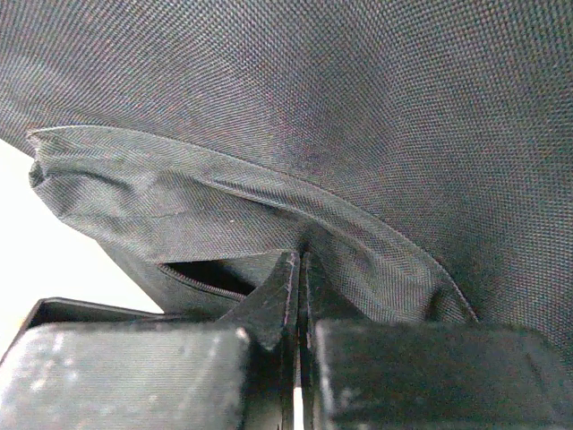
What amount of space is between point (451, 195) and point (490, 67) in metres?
0.04

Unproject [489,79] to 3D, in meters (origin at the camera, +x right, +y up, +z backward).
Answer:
(0.047, 0.031, -0.087)

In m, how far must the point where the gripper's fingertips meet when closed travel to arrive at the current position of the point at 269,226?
0.02

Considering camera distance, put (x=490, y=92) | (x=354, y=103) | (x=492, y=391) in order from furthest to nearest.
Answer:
(x=354, y=103), (x=490, y=92), (x=492, y=391)

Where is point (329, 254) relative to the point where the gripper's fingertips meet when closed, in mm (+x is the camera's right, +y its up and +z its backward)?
(12, 1, -5)

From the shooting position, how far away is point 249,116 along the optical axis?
0.12 m

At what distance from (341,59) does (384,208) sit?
0.05m

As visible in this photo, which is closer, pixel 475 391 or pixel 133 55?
pixel 475 391

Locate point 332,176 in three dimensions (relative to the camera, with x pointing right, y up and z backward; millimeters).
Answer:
(16, 13, -133)

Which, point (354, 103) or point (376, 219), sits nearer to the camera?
point (354, 103)

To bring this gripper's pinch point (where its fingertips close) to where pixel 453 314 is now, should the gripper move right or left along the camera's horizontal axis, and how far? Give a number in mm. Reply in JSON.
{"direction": "right", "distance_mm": 59}

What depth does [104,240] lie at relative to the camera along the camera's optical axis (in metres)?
0.18

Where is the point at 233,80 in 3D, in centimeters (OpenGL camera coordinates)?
(-1.6, 4.0, -11.5)

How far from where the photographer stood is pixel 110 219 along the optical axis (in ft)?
0.60

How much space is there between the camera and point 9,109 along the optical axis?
0.515 feet

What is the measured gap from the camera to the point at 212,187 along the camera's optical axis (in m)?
0.16

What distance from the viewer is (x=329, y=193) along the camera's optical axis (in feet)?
0.45

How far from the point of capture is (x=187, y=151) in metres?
0.15

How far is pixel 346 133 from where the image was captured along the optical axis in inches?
4.67

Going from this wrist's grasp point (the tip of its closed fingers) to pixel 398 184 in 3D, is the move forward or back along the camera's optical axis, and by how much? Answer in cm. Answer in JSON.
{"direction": "back", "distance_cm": 2.6}

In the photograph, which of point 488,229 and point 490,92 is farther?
point 488,229

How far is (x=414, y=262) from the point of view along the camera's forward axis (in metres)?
0.14

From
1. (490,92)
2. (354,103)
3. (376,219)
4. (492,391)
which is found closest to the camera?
(492,391)

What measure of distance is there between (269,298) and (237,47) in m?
0.07

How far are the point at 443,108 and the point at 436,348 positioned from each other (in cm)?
8.0

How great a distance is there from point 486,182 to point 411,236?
0.120 feet

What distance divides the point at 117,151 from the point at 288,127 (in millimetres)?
77
